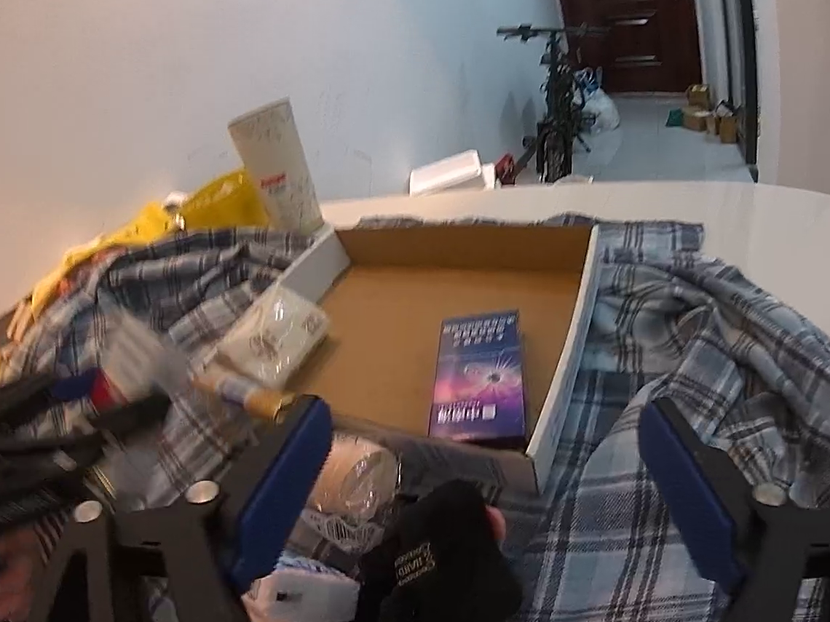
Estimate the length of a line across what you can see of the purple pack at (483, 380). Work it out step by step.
Actual span ≈ 4.9 cm
Edge pixels: (435, 382), (523, 379)
Apparent span = √((523 - 435)² + (382 - 379)²) = 88 px
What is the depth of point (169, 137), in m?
0.709
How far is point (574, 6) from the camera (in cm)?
332.4
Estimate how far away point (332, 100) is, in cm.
115.1
